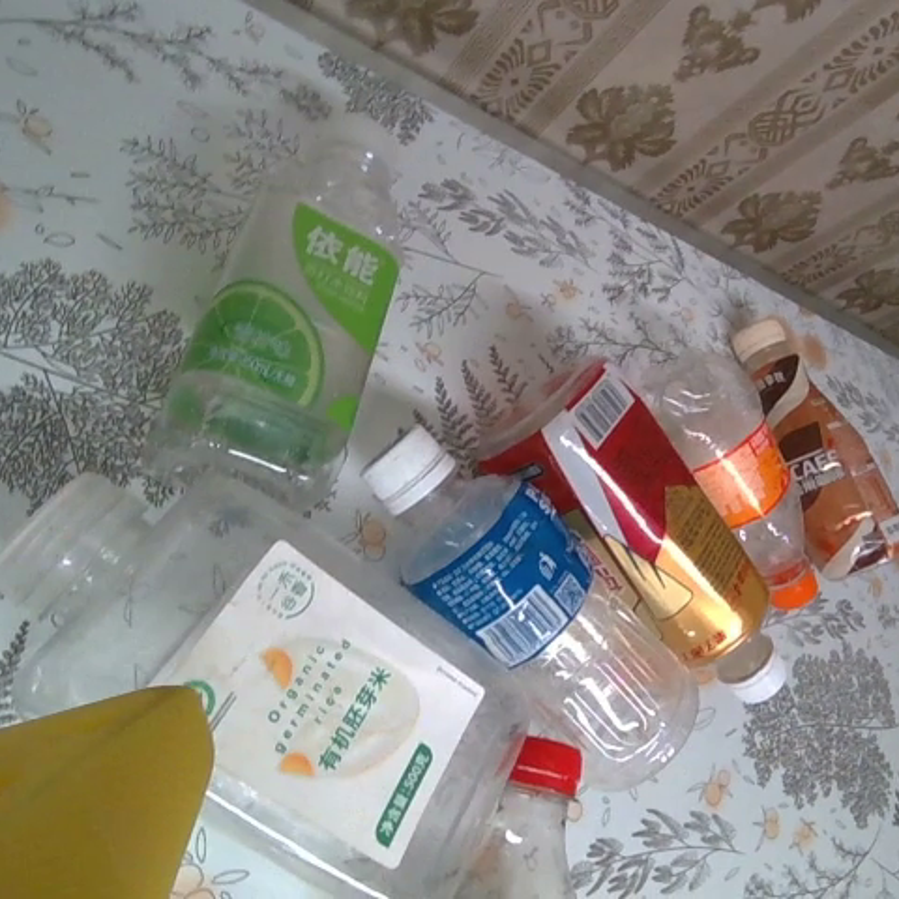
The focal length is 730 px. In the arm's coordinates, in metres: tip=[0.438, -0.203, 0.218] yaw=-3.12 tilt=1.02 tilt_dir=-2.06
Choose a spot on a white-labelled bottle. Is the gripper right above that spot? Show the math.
White-labelled bottle: at (308, 701)
Going straight down, the gripper lands at: (243, 734)
Error right in the image ≈ 0.017 m
Error up in the image ≈ 0.010 m
Image right, in the arm's axes = (cos(yaw), sin(yaw)) = (cos(-3.12), sin(-3.12)) = (-1.000, -0.022)
Image up, in the arm's axes = (-sin(yaw), cos(yaw)) = (0.022, -1.000)
Move = error right × image right + error up × image up = 0.017 × (-1.000, -0.022) + 0.010 × (0.022, -1.000) = (-0.017, -0.010) m
New position = tip + move = (0.438, -0.203) + (-0.017, -0.010) = (0.421, -0.213) m
Distance to move = √((-0.017)² + (-0.010)²) = 0.01972 m
Lined up (within 0.02 m)? 0.01972 < 0.02, so yes
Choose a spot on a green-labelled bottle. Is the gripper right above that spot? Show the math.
Green-labelled bottle: at (280, 338)
Going straight down, the gripper lands at: (243, 734)
Error right in the image ≈ -0.008 m (measured parallel to the ground, though from here the point appears right of the landing spot)
Error up in the image ≈ 0.119 m
Image right, in the arm's axes = (cos(yaw), sin(yaw)) = (cos(-3.12), sin(-3.12)) = (-1.000, -0.022)
Image up, in the arm's axes = (-sin(yaw), cos(yaw)) = (0.022, -1.000)
Move = error right × image right + error up × image up = -0.008 × (-1.000, -0.022) + 0.119 × (0.022, -1.000) = (0.011, -0.119) m
New position = tip + move = (0.438, -0.203) + (0.011, -0.119) = (0.449, -0.322) m
Distance to move = √(0.011² + (-0.119)²) = 0.120 m
Lined up (within 0.02 m)? 0.120 ≥ 0.02, so no
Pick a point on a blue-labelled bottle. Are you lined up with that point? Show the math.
Blue-labelled bottle: at (514, 583)
Going straight down, the gripper lands at: (243, 734)
Error right in the image ≈ 0.081 m
Error up in the image ≈ 0.050 m
Image right, in the arm's axes = (cos(yaw), sin(yaw)) = (cos(-3.12), sin(-3.12)) = (-1.000, -0.022)
Image up, in the arm's axes = (-sin(yaw), cos(yaw)) = (0.022, -1.000)
Move = error right × image right + error up × image up = 0.081 × (-1.000, -0.022) + 0.050 × (0.022, -1.000) = (-0.080, -0.052) m
New position = tip + move = (0.438, -0.203) + (-0.080, -0.052) = (0.358, -0.255) m
Distance to move = √((-0.080)² + (-0.052)²) = 0.095 m
Lined up (within 0.02 m)? 0.095 ≥ 0.02, so no
